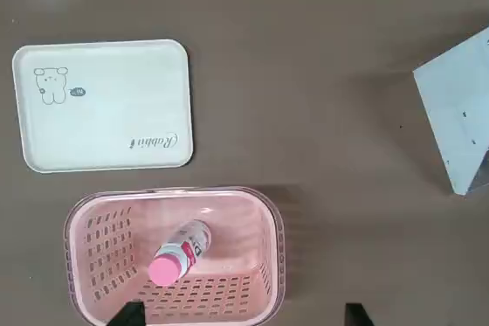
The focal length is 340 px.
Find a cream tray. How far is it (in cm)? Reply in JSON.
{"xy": [102, 104], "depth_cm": 60.3}
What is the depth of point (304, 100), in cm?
60.5
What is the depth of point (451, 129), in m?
0.553
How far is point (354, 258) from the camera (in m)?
0.639
